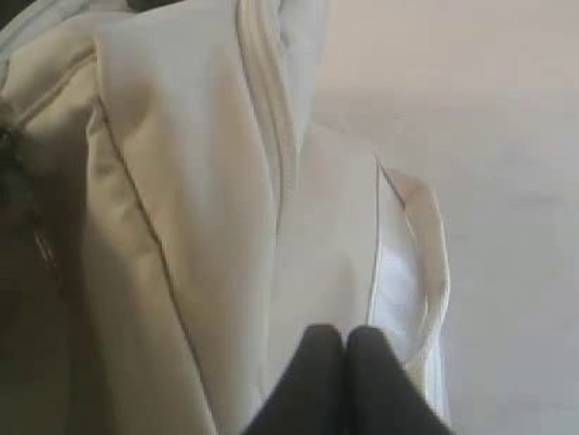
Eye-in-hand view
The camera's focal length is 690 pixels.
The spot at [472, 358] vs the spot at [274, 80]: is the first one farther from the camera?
yes
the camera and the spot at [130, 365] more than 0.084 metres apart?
yes
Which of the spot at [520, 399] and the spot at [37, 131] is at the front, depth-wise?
the spot at [37, 131]
